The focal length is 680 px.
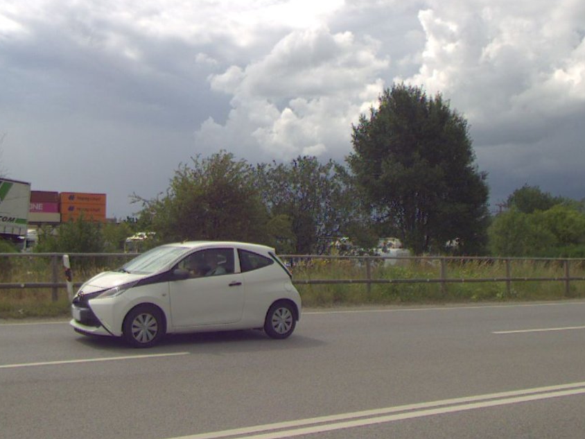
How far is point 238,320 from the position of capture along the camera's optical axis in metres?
10.1

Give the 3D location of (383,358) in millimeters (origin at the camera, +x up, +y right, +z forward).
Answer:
(-1684, 1130, 8789)

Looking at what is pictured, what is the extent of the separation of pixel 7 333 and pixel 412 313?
8091mm

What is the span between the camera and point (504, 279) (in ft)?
73.3

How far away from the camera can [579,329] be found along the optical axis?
40.9 ft

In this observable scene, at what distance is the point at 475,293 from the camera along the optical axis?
1906cm

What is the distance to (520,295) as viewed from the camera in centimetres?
1931

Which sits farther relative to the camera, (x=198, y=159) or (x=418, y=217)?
(x=418, y=217)

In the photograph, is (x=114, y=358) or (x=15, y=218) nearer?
(x=114, y=358)

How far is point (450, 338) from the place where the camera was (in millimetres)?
10821

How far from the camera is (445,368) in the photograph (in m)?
8.20

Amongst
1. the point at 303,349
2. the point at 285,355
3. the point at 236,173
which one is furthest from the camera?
the point at 236,173

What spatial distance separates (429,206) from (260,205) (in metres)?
26.6

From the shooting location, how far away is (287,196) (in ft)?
103

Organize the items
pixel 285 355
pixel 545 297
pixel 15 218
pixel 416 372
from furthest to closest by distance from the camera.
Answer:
pixel 15 218
pixel 545 297
pixel 285 355
pixel 416 372

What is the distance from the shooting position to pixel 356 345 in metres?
9.68

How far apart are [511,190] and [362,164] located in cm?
3227

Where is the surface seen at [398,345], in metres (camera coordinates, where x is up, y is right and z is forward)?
(-1.70, 1.46, 9.83)

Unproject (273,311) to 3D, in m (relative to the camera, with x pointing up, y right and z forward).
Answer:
(-1.36, -0.31, 10.50)

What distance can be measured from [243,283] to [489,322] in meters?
5.36

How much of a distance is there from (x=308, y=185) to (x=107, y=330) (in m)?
19.0

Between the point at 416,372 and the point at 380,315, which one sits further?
the point at 380,315

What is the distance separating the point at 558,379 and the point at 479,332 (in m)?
3.91
